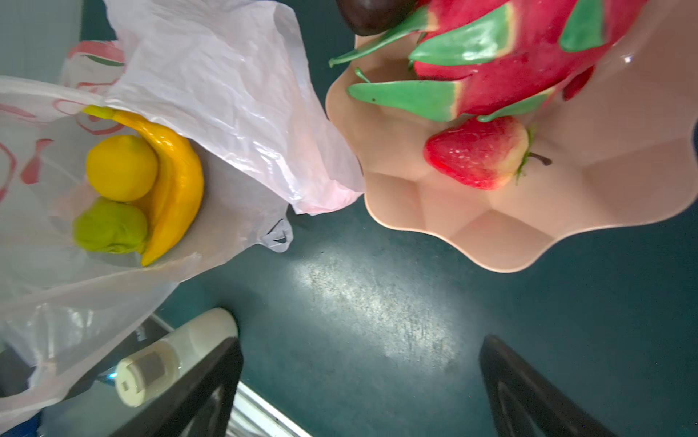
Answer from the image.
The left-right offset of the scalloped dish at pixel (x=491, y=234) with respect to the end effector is 4.1 in to the right.
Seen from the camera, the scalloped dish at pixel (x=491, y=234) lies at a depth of 7.4 in.
